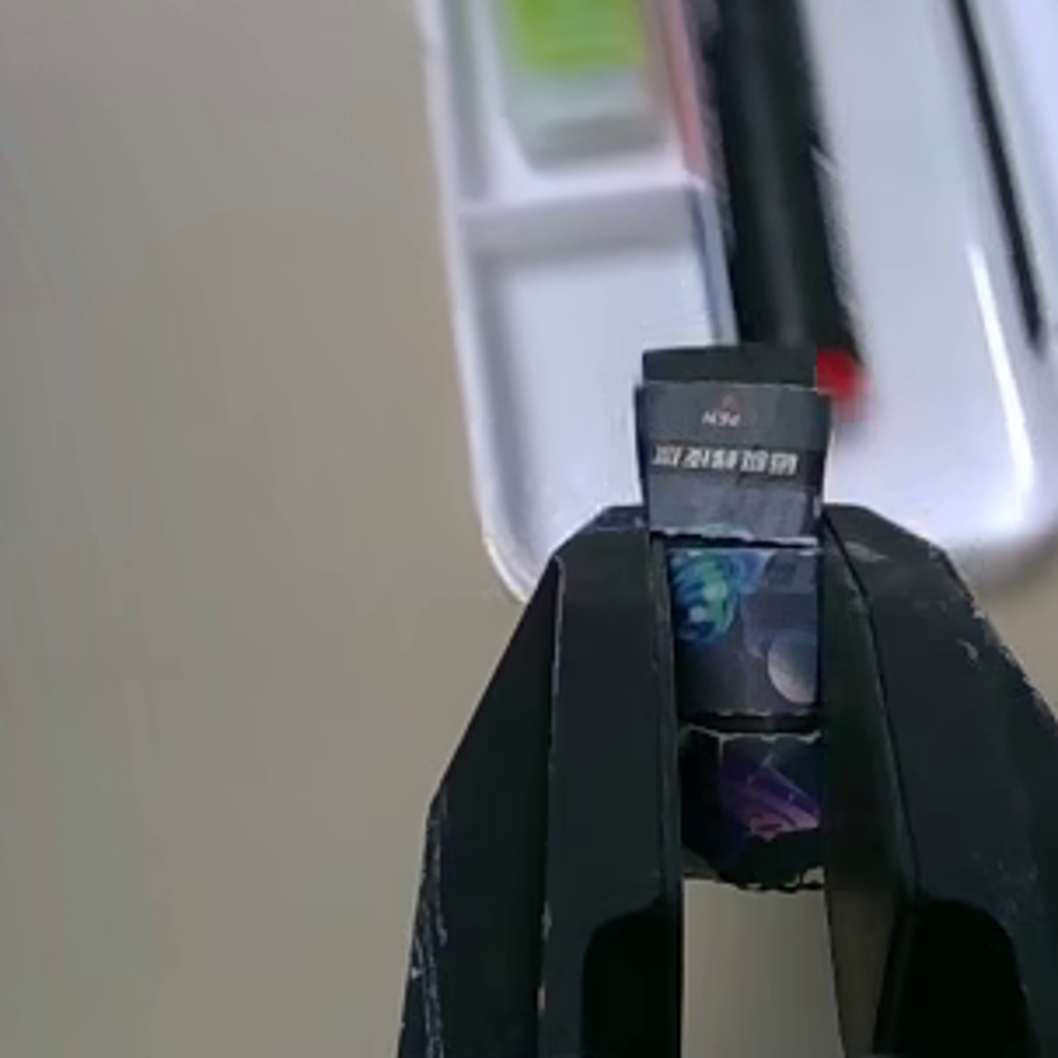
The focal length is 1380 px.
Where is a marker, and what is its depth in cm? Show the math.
Pixel: (783, 267)
Endpoints: (704, 68), (807, 52)
Span in the image = sqrt((807 - 704)^2 + (68 - 52)^2) = 104 px
Real span: about 1.6 cm
Depth = focal length * real span / span in the image = 1380 * 1.6 / 104 = 21.2 cm
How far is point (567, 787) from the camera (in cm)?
8.7
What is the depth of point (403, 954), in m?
0.19
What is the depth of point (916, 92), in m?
0.22
